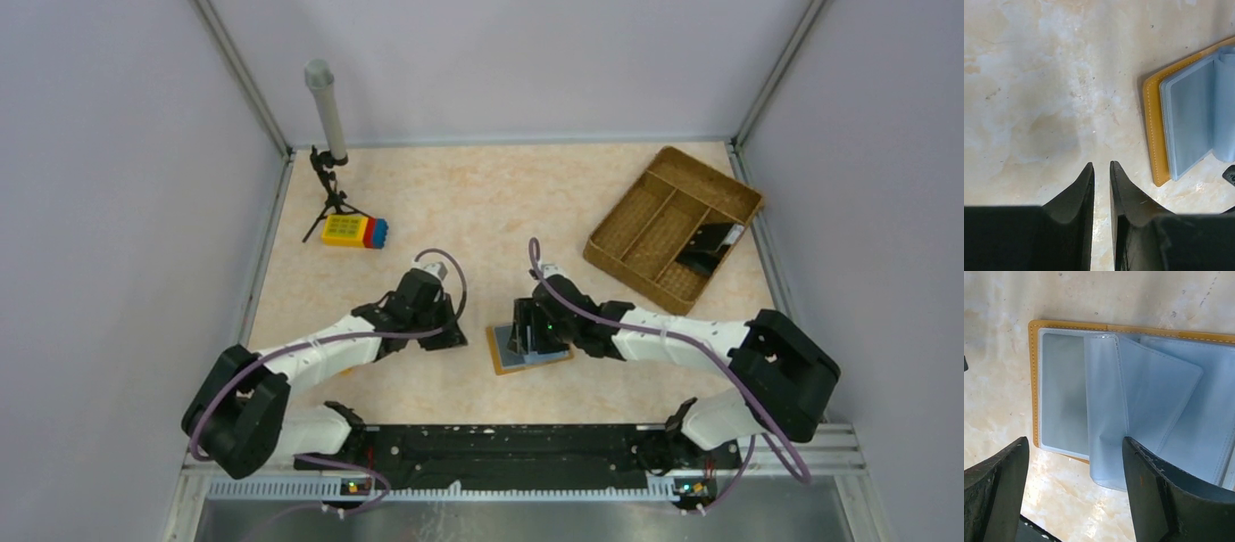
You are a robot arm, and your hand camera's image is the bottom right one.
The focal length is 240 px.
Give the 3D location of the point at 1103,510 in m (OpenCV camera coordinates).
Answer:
(0.003, 0.088, 0.205)

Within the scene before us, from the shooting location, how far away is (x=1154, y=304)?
0.475ft

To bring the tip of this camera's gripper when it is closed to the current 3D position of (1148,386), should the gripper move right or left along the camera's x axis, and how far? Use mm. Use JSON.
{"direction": "right", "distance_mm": 43}

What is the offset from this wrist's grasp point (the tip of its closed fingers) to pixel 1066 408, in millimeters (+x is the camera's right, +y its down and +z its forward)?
(-10, -20, 28)

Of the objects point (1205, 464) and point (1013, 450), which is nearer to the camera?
point (1013, 450)

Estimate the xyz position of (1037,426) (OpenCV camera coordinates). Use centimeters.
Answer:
(-5.3, 1.7, 20.5)

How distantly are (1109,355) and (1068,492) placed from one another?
0.434 ft

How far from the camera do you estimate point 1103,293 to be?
153 mm

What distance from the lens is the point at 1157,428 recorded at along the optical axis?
0.151 metres

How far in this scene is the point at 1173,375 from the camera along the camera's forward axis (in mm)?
141

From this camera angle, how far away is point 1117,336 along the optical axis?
139 mm

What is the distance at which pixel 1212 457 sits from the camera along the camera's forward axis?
0.147m

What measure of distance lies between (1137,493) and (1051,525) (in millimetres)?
160

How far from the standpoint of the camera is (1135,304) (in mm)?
149

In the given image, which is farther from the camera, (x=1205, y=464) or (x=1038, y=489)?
(x=1038, y=489)

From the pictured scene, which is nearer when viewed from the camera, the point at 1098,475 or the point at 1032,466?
the point at 1098,475

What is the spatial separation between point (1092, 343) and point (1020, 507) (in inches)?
3.80

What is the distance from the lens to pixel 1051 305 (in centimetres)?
16.9

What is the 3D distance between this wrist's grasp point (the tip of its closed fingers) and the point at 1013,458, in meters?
0.047

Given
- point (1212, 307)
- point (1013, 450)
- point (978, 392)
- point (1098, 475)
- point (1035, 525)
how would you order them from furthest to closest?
point (1035, 525)
point (978, 392)
point (1098, 475)
point (1212, 307)
point (1013, 450)

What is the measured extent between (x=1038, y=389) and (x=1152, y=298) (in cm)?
10.4

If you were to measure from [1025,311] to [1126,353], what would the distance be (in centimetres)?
8.9

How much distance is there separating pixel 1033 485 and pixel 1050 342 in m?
0.139

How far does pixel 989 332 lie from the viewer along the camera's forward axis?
0.196 m

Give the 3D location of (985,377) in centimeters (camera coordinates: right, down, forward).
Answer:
(-10.2, -2.6, 21.2)

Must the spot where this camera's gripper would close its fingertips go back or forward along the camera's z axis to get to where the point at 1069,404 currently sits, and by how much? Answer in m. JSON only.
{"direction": "forward", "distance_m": 0.026}

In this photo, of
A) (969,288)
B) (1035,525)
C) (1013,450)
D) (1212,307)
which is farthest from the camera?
(1035,525)
